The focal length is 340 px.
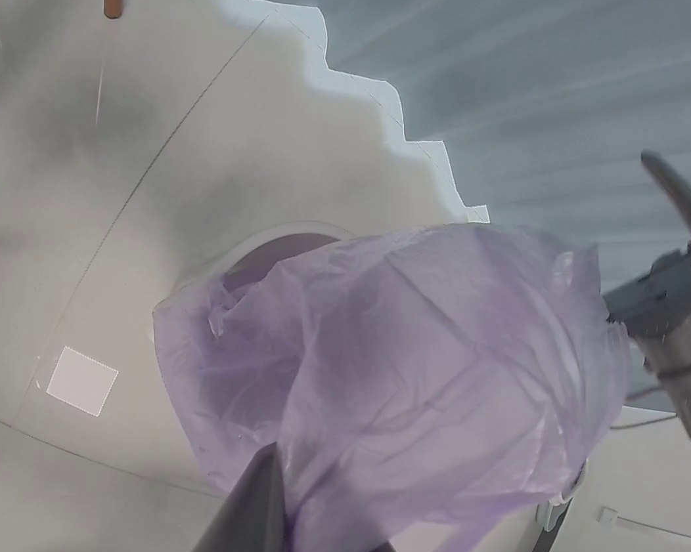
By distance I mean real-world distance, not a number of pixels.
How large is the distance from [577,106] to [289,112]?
1.629 ft

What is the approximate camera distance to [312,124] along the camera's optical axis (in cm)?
55.9

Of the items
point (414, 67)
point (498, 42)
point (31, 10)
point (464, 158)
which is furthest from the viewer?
point (464, 158)

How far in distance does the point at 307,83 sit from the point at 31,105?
44.0 centimetres

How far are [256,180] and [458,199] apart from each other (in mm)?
529

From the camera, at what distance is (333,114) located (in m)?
0.586

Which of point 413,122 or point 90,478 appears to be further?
point 413,122

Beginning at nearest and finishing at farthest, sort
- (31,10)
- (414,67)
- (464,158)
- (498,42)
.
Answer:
1. (31,10)
2. (498,42)
3. (414,67)
4. (464,158)

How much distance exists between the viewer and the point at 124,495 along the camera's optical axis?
14.56 inches

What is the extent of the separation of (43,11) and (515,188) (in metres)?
0.876

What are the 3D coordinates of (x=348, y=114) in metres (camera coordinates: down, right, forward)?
(-0.303, 0.012, 0.609)

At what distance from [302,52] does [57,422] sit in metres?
0.705

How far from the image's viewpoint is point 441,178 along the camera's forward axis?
30.79 inches

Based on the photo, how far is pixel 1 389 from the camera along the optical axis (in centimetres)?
27.8

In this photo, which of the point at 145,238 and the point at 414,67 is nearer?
the point at 145,238

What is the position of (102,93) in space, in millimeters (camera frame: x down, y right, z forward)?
(-249, -316, 349)

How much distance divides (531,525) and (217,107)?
2083 millimetres

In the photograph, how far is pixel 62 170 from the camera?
32.6cm

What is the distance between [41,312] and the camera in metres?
0.315

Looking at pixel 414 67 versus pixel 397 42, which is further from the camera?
pixel 414 67

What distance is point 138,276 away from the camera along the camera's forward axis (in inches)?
15.45

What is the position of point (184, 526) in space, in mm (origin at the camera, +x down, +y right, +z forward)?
(397, -235, 422)

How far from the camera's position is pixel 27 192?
300 mm
